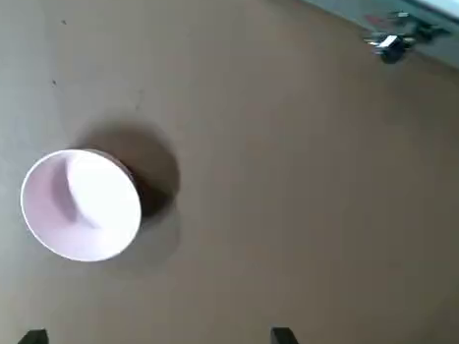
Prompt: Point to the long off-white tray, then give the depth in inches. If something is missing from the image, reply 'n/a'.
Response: n/a

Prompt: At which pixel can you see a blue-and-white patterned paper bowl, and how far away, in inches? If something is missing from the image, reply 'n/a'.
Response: n/a

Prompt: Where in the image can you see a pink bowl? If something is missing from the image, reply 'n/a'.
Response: [81, 206]

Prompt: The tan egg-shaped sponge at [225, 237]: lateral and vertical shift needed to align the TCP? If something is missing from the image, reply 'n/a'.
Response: n/a

